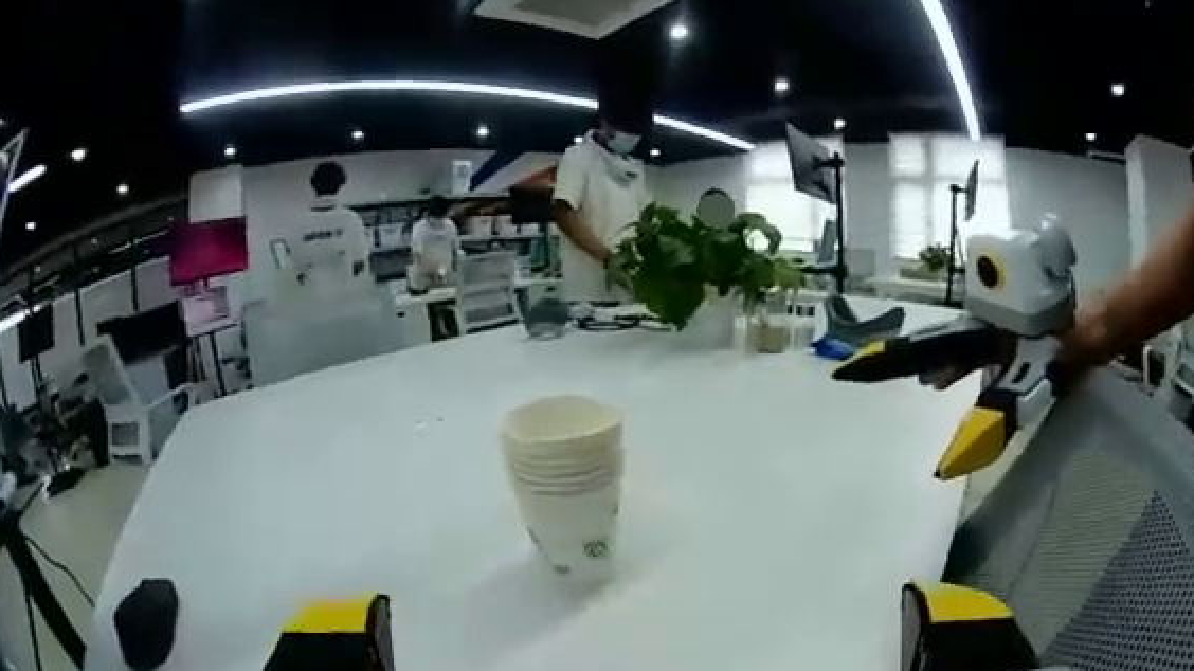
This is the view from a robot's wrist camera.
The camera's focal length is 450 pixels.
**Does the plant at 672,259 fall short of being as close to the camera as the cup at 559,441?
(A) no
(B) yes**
(B)

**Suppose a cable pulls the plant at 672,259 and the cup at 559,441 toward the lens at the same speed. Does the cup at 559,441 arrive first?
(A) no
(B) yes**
(B)

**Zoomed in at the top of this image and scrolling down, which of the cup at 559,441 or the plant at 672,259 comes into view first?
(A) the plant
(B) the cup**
(A)

